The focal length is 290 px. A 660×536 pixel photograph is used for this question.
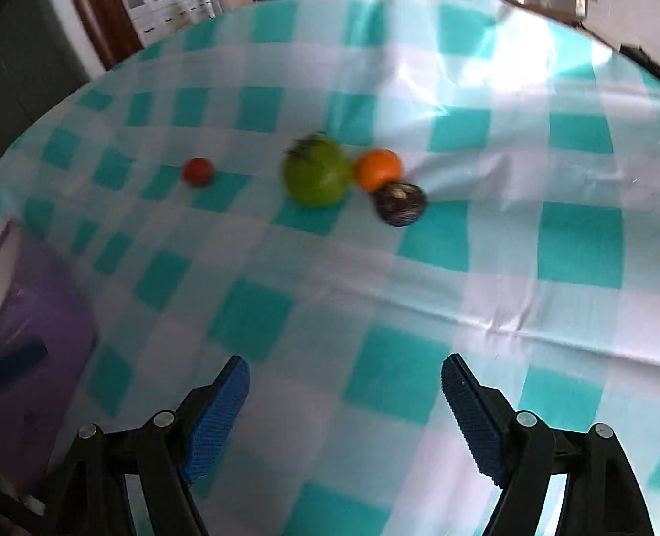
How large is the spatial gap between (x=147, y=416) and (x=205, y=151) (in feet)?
0.990

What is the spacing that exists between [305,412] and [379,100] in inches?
10.96

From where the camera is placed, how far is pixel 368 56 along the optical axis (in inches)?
9.39

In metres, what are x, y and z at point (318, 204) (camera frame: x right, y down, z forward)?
(-0.010, -0.051, 0.236)

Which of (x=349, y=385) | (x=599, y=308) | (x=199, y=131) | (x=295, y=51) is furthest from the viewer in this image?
(x=199, y=131)

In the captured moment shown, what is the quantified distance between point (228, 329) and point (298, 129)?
0.718ft

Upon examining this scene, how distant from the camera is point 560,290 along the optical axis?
0.134 m

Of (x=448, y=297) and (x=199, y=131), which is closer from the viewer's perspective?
(x=448, y=297)

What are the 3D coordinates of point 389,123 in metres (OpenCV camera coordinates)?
(0.057, -0.144, 0.262)

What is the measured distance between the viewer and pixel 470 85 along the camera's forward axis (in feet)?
0.725

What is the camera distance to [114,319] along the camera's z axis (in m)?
0.233

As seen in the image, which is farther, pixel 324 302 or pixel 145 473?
pixel 324 302

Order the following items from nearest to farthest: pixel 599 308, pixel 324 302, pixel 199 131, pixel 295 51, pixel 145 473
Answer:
pixel 145 473, pixel 599 308, pixel 324 302, pixel 295 51, pixel 199 131

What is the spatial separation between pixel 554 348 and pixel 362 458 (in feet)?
0.450

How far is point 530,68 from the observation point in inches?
7.19

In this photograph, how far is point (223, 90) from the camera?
0.300m

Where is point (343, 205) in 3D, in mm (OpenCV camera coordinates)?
(12, -54, 252)

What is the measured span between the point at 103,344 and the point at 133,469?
0.790 feet

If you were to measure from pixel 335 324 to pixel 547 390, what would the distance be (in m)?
0.151

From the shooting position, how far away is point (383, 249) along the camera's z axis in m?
0.223

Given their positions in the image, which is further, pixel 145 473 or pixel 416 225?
pixel 416 225

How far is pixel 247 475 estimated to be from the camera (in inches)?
6.01

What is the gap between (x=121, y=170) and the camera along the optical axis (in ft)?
1.106
